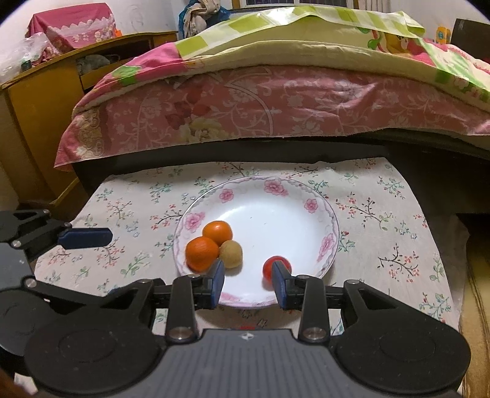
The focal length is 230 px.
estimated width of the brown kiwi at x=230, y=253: 2.4 cm
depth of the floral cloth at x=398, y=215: 25.9 cm
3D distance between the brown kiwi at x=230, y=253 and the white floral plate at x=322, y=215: 11.2 cm
